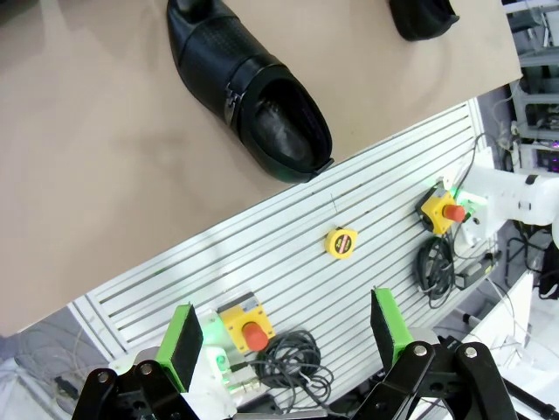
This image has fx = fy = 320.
Prompt: Which is farther away in this picture, the slatted panel at 288,254 or the loose shoe at 249,92?
Response: the slatted panel

Prompt: What's the distance to the spot at 486,97 from the camera position? In cm, please.
Response: 181.0 cm

Prompt: Is it the spot at 135,293 or the spot at 83,246 that's farther from the camera?
Response: the spot at 135,293

